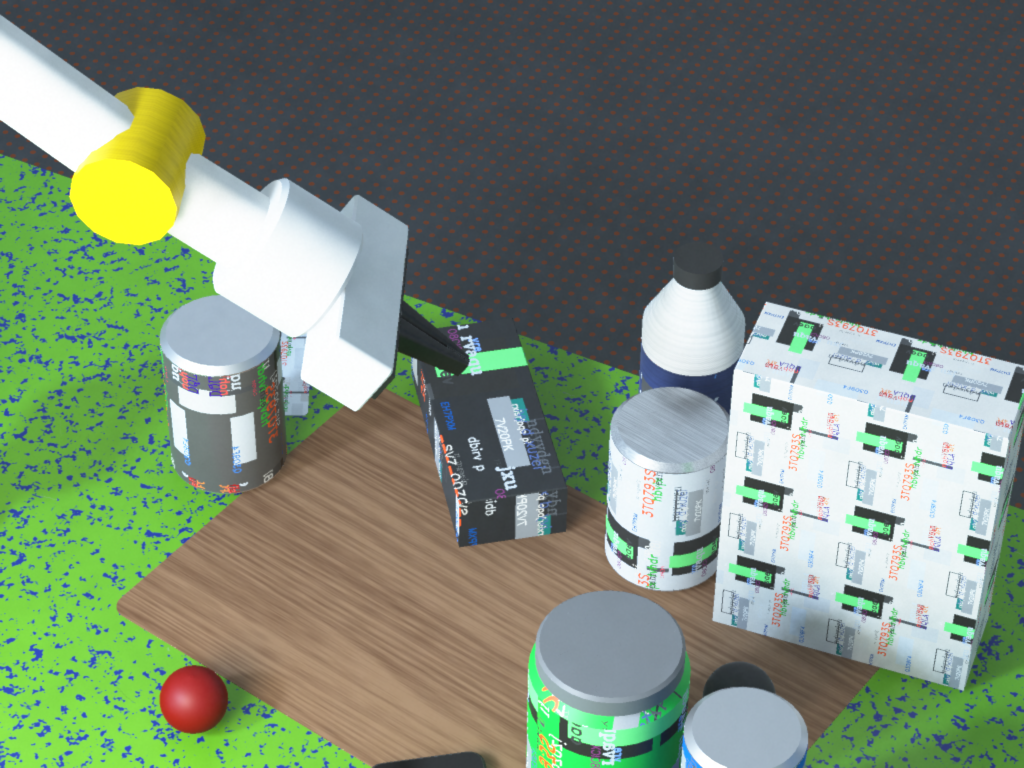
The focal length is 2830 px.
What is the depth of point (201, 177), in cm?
151.4
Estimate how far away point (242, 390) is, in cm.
173.6
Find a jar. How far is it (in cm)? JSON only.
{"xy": [607, 685], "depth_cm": 152.3}
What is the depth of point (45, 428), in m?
1.841
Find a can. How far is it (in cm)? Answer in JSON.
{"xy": [666, 488], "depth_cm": 167.4}
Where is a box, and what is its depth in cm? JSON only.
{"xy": [492, 439], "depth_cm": 177.9}
